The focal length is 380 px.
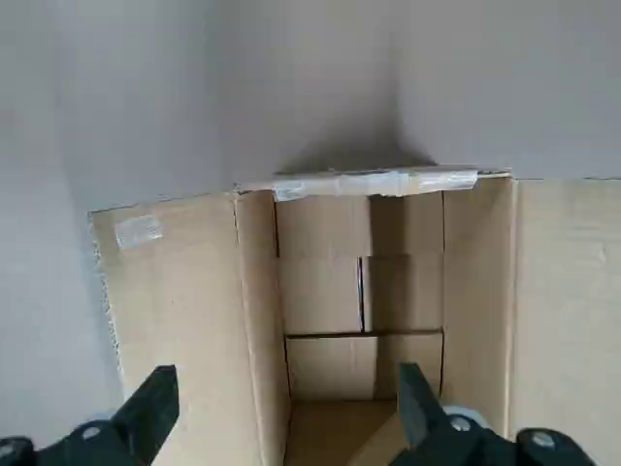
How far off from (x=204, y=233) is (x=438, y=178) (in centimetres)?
19.3

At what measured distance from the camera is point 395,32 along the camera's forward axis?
464mm

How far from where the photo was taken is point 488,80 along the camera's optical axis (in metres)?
0.470

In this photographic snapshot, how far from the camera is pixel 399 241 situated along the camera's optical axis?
1.694 feet

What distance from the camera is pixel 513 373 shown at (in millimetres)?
333

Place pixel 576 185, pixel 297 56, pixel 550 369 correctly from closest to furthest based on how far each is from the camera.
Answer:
pixel 576 185
pixel 550 369
pixel 297 56

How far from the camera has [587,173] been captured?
48.8 centimetres

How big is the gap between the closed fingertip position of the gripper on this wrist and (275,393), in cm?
32.3

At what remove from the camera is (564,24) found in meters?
0.454

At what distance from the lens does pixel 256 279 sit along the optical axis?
38.6 cm

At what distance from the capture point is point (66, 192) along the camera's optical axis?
1.700ft

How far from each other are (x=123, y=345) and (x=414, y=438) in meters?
0.198

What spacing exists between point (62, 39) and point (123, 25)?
83mm

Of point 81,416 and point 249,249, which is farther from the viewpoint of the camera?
point 81,416

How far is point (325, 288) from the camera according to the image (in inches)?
21.06

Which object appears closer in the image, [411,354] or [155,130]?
[155,130]

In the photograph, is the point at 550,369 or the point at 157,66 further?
the point at 157,66

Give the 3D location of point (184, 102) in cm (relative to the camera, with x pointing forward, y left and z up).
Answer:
(49.0, 16.6, 17.3)

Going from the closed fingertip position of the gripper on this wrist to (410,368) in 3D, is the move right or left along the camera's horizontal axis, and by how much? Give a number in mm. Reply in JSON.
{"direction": "right", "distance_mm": 44}

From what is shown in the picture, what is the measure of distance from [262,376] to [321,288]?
0.181m

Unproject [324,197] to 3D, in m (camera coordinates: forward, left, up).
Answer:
(0.508, -0.017, 0.050)

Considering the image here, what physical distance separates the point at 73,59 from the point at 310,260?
1.335 ft

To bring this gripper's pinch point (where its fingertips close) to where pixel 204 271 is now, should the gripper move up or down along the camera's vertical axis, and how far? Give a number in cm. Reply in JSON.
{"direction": "up", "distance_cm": 2.5}

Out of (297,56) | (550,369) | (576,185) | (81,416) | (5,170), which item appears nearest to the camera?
(576,185)

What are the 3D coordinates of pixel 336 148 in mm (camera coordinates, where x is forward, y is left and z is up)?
(495, -32, 114)

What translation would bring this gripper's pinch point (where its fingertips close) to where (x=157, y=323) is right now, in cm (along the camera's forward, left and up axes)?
(10.6, 9.9, -0.8)

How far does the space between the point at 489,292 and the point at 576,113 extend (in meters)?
0.289
